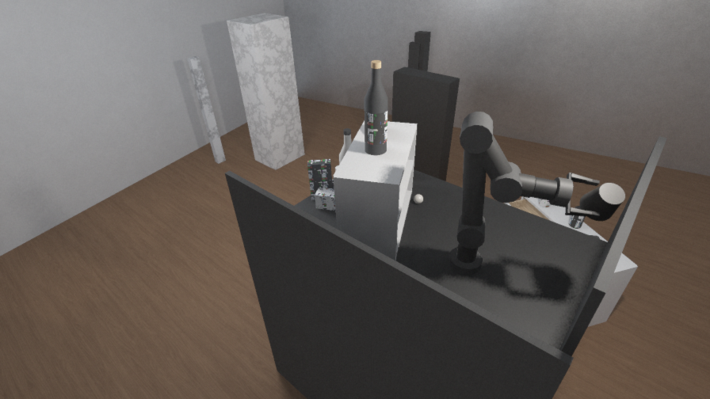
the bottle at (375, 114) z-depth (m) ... 1.20
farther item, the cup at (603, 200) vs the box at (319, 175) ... box
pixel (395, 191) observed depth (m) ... 1.15
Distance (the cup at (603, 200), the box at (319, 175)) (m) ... 0.99
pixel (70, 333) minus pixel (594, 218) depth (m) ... 1.18
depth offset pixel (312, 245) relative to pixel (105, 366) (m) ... -0.93
